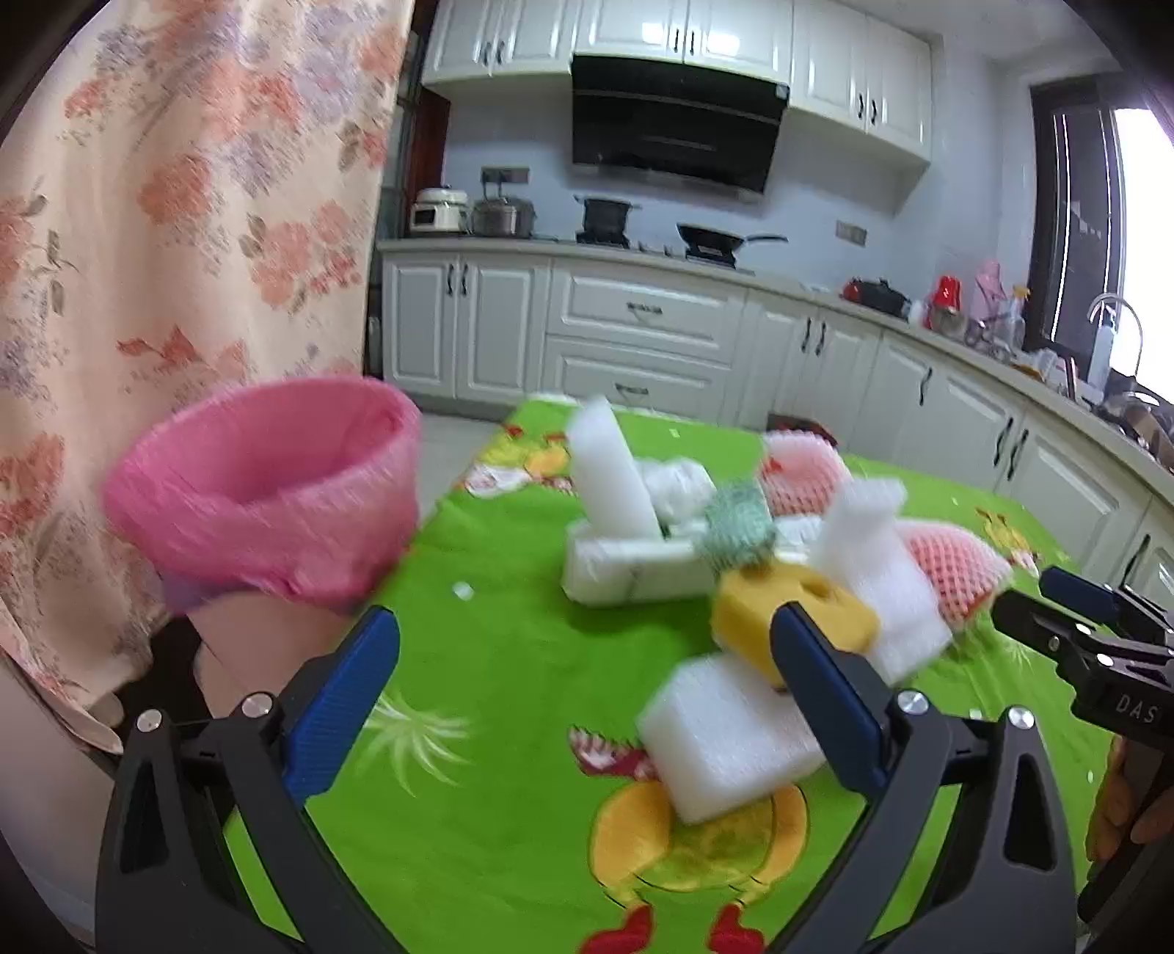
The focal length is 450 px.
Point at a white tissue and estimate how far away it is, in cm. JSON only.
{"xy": [605, 475], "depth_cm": 25.0}
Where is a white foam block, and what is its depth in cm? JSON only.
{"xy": [723, 740], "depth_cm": 14.2}
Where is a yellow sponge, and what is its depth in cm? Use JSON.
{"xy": [748, 597], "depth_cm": 17.0}
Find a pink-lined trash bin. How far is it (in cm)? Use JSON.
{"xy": [242, 551], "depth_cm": 16.8}
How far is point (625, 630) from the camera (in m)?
0.249
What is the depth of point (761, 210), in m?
1.755
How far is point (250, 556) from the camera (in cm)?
17.1
